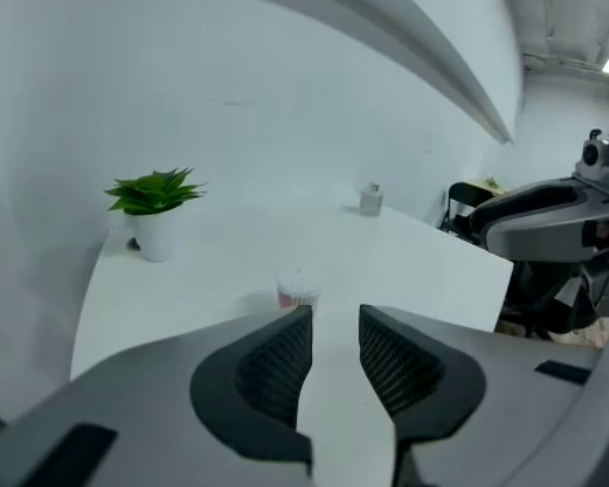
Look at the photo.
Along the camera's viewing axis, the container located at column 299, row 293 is 235 mm out.
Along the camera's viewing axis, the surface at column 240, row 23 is 322 mm out.
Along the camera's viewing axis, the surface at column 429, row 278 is 368 mm out.
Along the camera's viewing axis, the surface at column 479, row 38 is 583 mm out.
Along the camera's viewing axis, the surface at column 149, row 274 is 331 mm out.
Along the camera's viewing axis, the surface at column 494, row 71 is 856 mm out.
